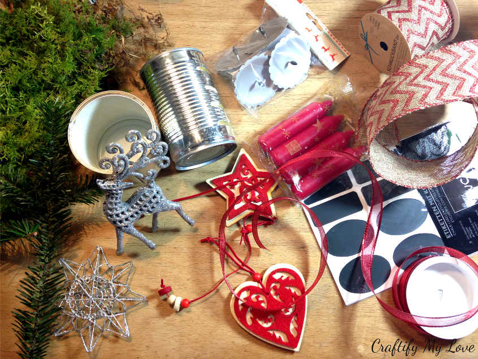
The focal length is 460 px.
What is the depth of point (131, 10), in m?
0.533
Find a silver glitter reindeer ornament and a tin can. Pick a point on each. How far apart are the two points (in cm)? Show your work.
Silver glitter reindeer ornament: at (144, 194), depth ≈ 43.5 cm
Tin can: at (188, 108), depth ≈ 46.0 cm
Offset in the image plane ≈ 9.2 cm
Depth offset = 46.0 - 43.5 = 2.5 cm
Distance = √(offset in the image plane² + depth offset²) = √(9.2² + 2.5²) = 9.5 cm
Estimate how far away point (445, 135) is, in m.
0.499
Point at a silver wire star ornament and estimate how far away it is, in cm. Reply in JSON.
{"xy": [96, 298], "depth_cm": 45.0}
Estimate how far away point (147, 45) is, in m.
0.530
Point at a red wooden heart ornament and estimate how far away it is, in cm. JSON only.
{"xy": [271, 304], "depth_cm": 47.3}
